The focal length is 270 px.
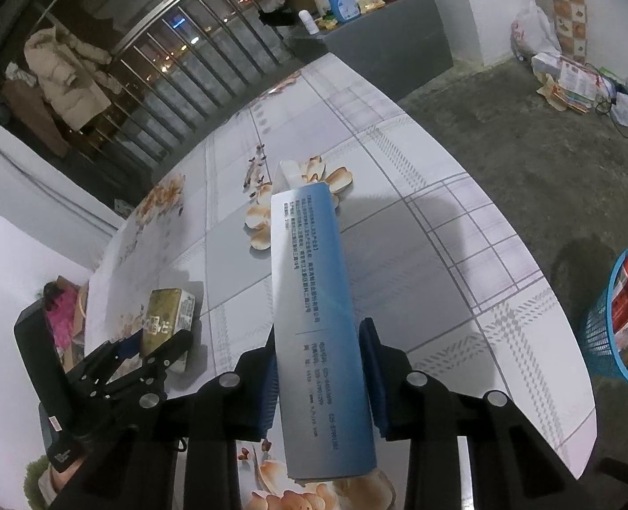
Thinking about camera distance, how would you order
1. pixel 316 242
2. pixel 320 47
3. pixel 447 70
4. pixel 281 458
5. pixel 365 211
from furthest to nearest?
pixel 447 70 > pixel 320 47 > pixel 365 211 > pixel 281 458 > pixel 316 242

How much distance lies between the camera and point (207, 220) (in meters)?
0.307

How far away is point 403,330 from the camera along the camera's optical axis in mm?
153

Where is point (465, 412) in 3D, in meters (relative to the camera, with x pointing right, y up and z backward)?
(0.043, -0.045, -0.060)

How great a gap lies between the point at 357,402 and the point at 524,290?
123mm

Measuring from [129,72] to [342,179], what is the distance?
2.361 meters

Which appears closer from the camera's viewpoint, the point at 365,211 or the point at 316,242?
the point at 316,242

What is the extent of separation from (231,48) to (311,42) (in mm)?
1431

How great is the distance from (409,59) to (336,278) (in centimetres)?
112.2

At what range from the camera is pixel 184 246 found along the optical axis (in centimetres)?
31.2

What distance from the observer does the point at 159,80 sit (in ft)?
5.289

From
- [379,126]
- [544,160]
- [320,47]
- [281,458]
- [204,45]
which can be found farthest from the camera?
[204,45]

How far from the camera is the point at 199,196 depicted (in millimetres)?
346

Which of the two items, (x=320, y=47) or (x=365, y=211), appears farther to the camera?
(x=320, y=47)

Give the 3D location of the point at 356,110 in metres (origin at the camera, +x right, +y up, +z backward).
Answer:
(0.045, 0.157, -0.265)

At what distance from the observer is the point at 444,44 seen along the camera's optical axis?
81.1 cm

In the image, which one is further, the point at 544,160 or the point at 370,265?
the point at 544,160

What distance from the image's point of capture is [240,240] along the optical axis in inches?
10.19

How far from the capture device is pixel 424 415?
58mm

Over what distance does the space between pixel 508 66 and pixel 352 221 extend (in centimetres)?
130.8

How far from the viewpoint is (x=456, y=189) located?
6.94 inches

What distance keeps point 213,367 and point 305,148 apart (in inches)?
9.11

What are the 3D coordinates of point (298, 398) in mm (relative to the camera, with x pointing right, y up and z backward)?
(-5, -48, -84)
